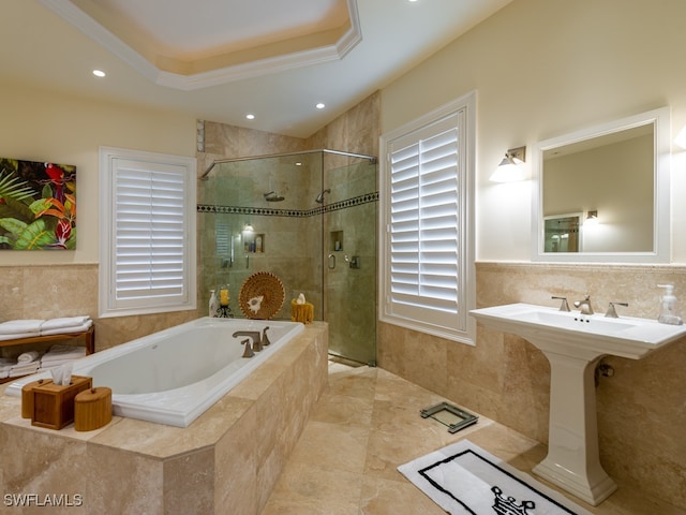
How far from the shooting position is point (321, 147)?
407cm

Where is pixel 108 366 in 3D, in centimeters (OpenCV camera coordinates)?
(-129, 60, 186)

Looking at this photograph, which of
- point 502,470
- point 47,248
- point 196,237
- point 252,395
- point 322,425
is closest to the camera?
point 252,395

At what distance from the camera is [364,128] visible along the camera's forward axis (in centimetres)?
335

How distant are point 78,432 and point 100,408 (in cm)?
9

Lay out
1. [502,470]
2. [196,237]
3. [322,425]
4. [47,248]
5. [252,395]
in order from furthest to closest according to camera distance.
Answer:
[196,237] > [47,248] > [322,425] > [502,470] > [252,395]

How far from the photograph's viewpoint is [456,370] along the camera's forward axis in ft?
8.05

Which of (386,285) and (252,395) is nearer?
(252,395)

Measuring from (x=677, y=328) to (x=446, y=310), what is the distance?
1294mm

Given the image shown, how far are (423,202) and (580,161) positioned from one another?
108 centimetres

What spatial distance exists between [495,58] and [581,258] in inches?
54.5

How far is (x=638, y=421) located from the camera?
1.59m

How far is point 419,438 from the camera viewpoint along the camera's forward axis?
2029 mm

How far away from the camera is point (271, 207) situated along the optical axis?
356 cm

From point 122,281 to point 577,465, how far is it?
3746 mm

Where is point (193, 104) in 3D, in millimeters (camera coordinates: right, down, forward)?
(-1471, -1502, 3324)

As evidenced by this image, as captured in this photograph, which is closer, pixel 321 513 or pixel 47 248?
pixel 321 513

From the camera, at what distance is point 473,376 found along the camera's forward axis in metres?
2.33

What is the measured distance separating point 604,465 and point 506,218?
140 centimetres

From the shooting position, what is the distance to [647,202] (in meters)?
1.57

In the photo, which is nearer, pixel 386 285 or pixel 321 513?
pixel 321 513

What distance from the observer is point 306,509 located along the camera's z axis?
149 cm

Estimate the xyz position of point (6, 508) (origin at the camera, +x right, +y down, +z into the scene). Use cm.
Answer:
(-125, 93, 125)
